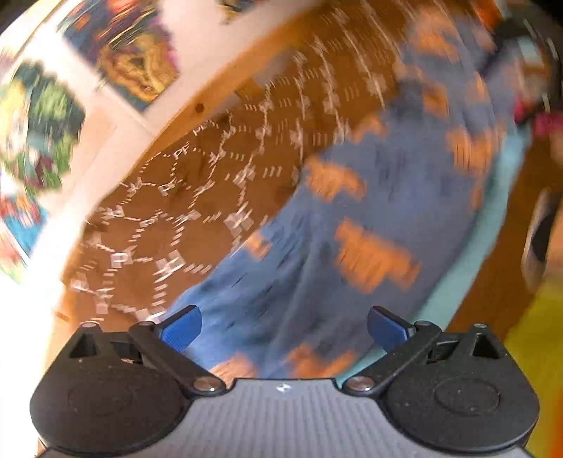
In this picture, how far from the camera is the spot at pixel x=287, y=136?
It's roughly 370 mm from the lens.
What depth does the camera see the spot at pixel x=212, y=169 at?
I'd estimate 396 mm.
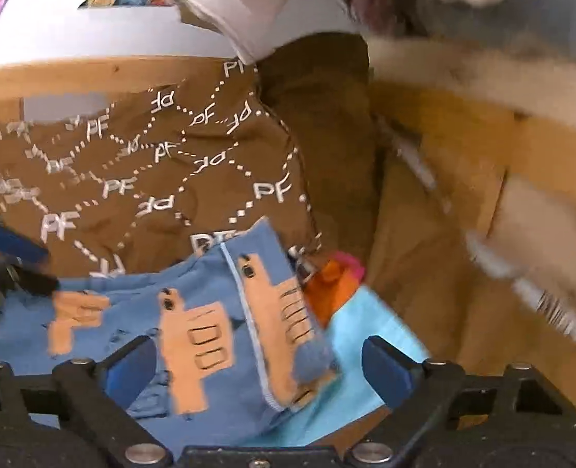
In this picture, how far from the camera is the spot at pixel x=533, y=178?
It's roughly 294 mm from the lens.
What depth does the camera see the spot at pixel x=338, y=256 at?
I'd estimate 234 mm.
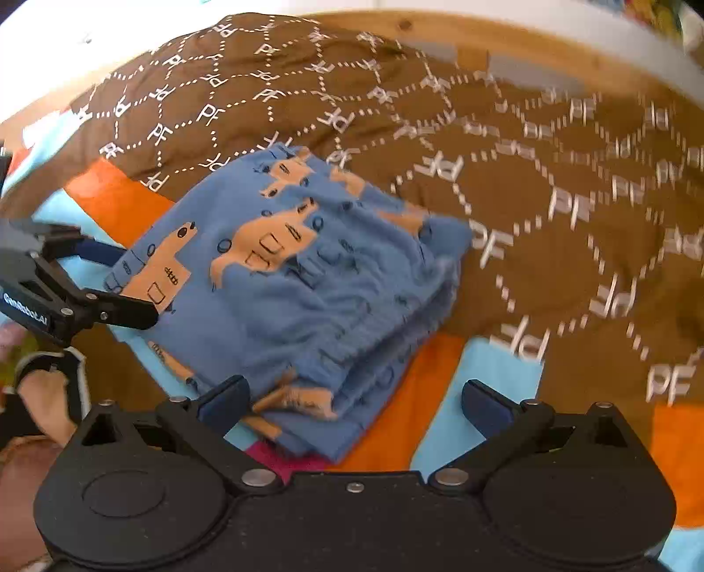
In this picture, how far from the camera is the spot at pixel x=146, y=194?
It's roughly 294 mm from the lens.
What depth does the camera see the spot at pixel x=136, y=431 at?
I'd estimate 65 mm.
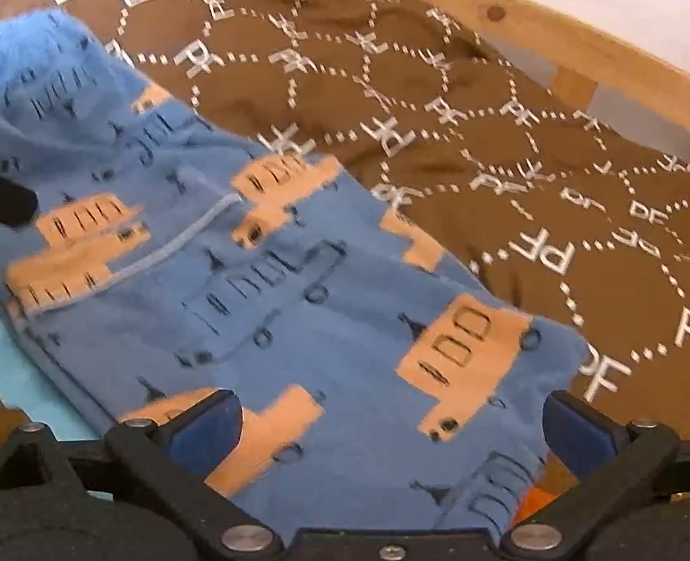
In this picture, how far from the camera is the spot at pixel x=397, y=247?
It's roughly 254 mm from the lens.
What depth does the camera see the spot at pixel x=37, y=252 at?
I'd estimate 218 mm.
